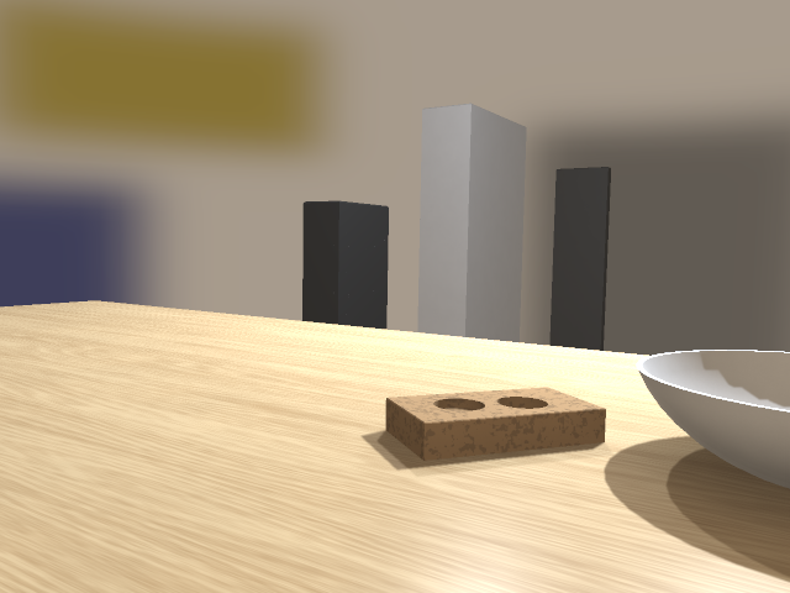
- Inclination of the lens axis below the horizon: 4 deg
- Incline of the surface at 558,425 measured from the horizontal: 90 deg
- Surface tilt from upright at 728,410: 28 deg
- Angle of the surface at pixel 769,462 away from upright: 48 deg
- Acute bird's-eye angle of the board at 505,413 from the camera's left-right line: 20 deg
